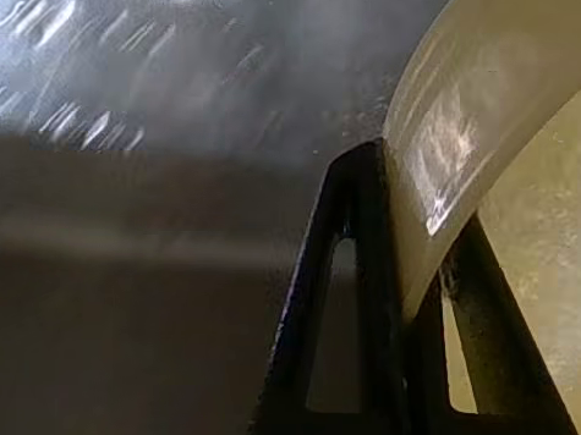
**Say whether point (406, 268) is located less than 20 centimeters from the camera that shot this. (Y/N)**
Y

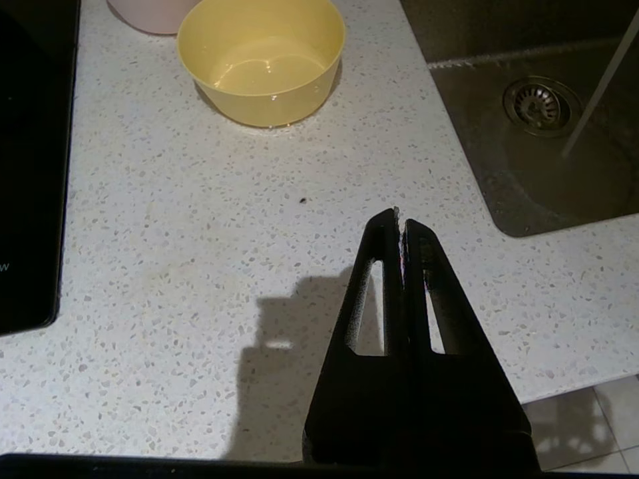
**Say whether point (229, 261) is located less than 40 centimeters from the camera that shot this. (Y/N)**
Y

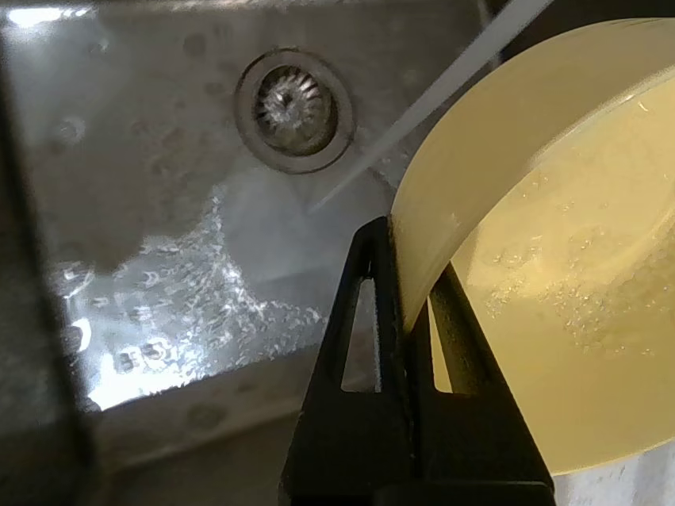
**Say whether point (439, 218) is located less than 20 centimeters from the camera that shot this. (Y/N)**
Y

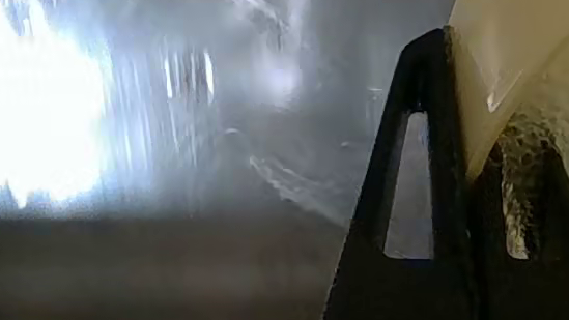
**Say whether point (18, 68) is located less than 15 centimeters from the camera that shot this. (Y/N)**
N

